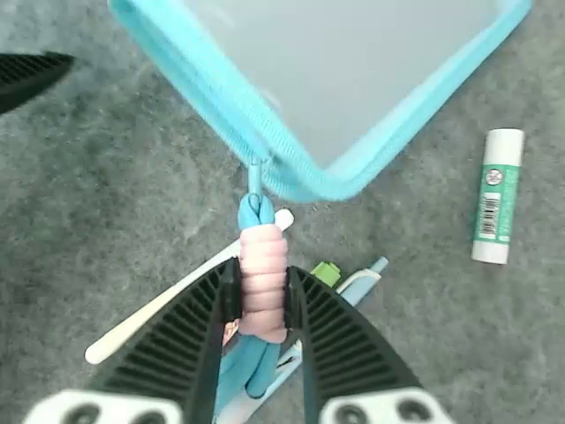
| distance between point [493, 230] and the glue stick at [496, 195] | 2.1 centimetres |
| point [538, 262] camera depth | 26.2 centimetres |
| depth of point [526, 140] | 25.9 centimetres |
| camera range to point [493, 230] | 24.1 centimetres |
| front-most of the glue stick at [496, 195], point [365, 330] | point [365, 330] |
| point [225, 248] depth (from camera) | 23.9 centimetres |
